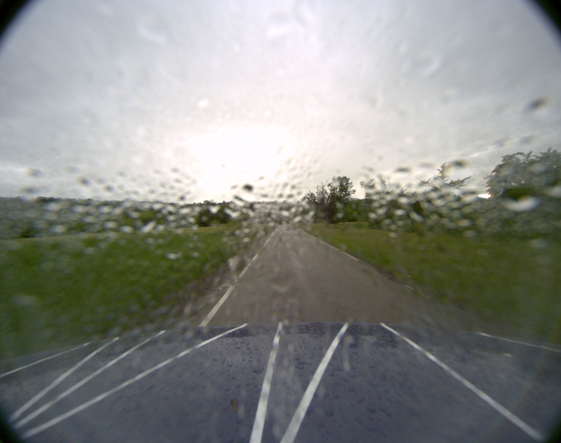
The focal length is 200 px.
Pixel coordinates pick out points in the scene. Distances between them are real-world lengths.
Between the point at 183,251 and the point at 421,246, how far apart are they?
12789mm

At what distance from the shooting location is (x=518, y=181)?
20.3 m

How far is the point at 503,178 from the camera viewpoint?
2063cm

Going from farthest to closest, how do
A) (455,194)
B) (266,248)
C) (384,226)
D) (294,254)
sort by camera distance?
(384,226) → (455,194) → (266,248) → (294,254)

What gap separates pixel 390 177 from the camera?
28707mm

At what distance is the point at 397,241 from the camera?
13.7 meters

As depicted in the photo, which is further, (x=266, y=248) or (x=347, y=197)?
(x=347, y=197)

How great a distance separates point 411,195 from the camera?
28.3m

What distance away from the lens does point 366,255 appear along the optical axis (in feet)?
27.8

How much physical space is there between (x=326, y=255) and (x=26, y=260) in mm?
12028

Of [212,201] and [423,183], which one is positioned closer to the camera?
[423,183]

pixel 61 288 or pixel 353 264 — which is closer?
pixel 61 288

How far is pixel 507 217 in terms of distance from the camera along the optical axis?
1911 centimetres

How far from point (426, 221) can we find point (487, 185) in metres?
7.37

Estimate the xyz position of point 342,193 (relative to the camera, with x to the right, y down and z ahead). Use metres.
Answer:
(10.64, -5.29, 34.26)

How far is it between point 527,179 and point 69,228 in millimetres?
125170

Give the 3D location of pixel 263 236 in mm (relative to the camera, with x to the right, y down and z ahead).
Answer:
(-1988, 1393, 21833)

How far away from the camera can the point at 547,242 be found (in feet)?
54.0

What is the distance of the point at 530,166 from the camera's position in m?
18.6

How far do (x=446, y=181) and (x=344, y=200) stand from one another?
14.0 meters

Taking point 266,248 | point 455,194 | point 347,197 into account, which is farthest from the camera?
point 347,197

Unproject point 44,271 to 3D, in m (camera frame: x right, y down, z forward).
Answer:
(-6.83, 1.38, 5.69)

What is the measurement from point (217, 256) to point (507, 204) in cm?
2977
